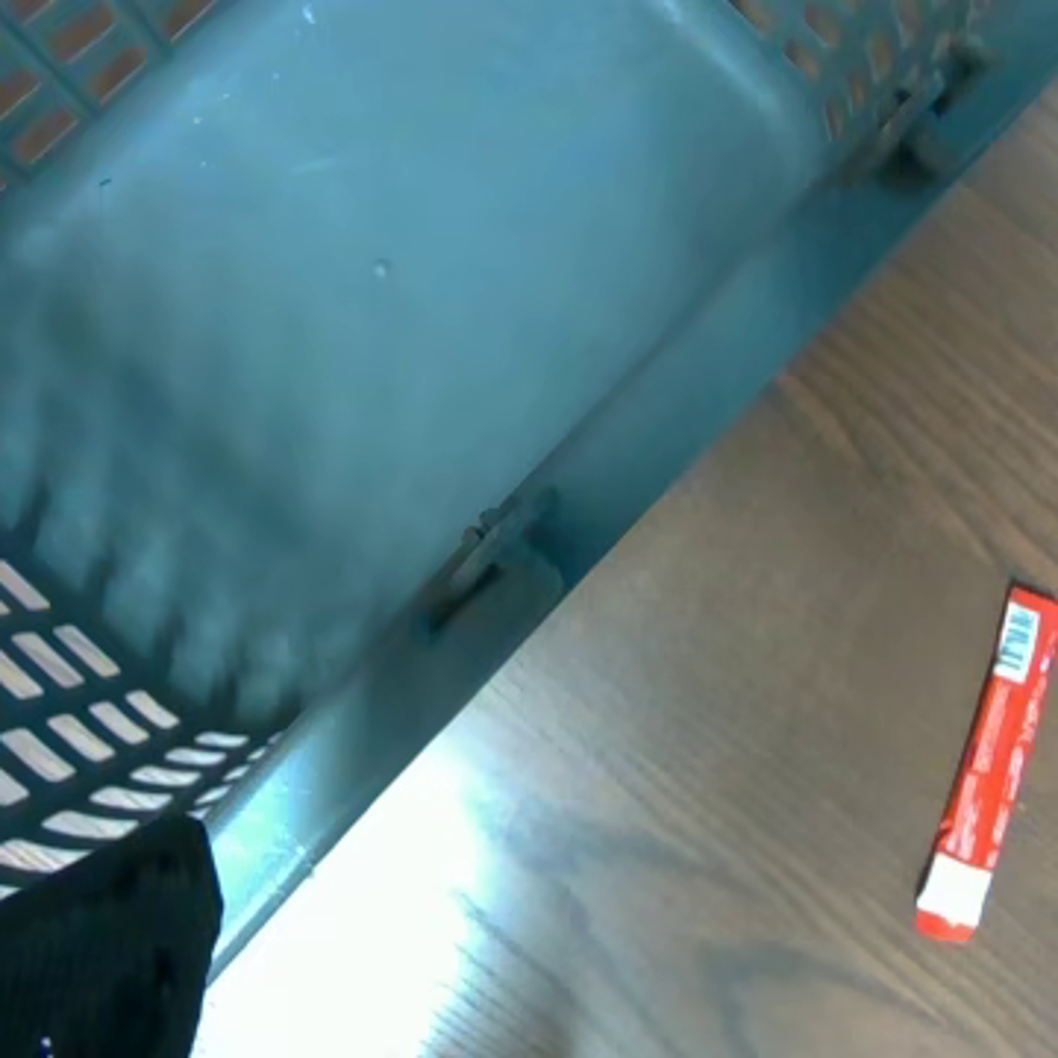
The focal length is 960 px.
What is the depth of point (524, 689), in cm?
41.3
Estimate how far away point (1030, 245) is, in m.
0.45
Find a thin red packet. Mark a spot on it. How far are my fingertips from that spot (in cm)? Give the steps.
Where the fingertips would meet: at (661, 868), depth ≈ 9.5 cm
Thin red packet: at (953, 891), depth ≈ 42.2 cm
Ahead = object depth − fingertip depth = 42.2 − 9.5 = 32.7 cm
Right of the fingertips ≈ 12.6 cm
Down from the fingertips ≈ 12.7 cm
Straight-line distance = √(ahead² + right² + down²) = √(32.7² + 12.6² + 12.7²) = 37.3 cm
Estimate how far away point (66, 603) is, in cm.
38.8
